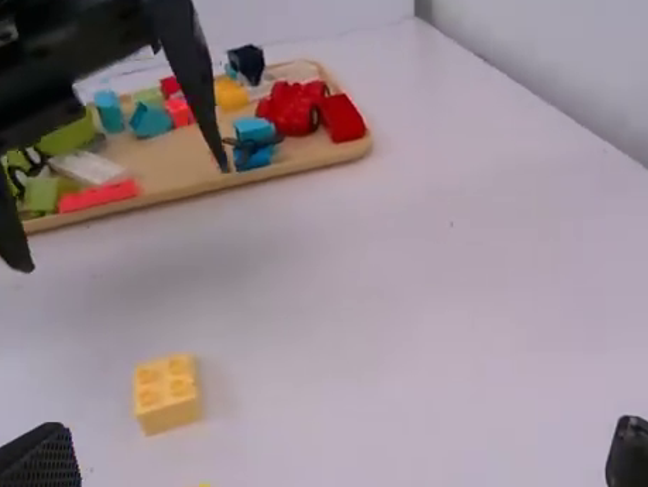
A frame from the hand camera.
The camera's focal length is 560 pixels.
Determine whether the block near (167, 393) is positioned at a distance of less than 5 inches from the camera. no
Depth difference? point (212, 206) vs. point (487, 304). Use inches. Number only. 5.2
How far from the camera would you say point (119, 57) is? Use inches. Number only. 10.8
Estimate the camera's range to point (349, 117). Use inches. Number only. 21.0
